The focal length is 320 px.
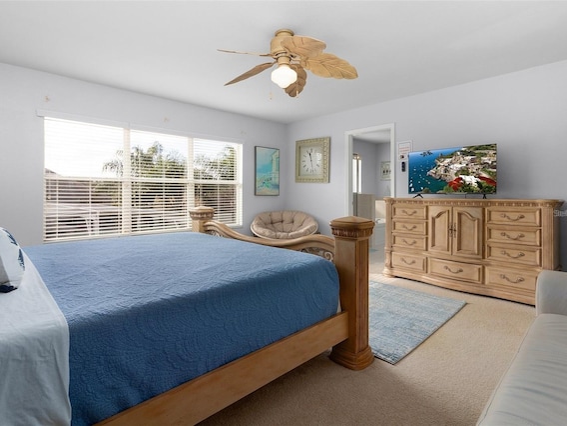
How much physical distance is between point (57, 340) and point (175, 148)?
13.3 feet

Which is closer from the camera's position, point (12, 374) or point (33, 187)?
point (12, 374)

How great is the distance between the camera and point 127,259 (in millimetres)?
1912

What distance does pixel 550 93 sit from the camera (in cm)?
346

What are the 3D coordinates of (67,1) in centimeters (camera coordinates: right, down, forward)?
(-152, -149, 221)

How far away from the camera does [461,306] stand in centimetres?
320

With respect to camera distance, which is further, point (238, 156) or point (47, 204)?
point (238, 156)

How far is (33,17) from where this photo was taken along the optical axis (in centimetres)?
239

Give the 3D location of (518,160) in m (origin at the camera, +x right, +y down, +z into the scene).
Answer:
(2.61, -0.58, 3.68)

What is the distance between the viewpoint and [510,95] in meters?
3.69

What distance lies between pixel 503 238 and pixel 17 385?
3.93m

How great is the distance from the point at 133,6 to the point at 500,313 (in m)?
3.99

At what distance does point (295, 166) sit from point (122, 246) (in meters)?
4.06

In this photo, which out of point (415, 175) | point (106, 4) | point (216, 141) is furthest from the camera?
point (216, 141)

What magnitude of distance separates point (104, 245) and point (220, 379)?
5.19 ft

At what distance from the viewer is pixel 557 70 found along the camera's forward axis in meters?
3.42

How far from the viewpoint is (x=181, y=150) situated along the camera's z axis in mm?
4695

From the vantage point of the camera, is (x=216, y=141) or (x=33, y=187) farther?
(x=216, y=141)

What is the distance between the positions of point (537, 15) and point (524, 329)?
2.44m

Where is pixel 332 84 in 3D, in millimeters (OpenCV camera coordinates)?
(601, -1570, 3957)

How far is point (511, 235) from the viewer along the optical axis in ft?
11.0

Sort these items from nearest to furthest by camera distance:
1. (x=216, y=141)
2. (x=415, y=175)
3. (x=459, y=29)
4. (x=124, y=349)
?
(x=124, y=349)
(x=459, y=29)
(x=415, y=175)
(x=216, y=141)

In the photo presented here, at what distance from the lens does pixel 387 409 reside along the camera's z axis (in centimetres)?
166
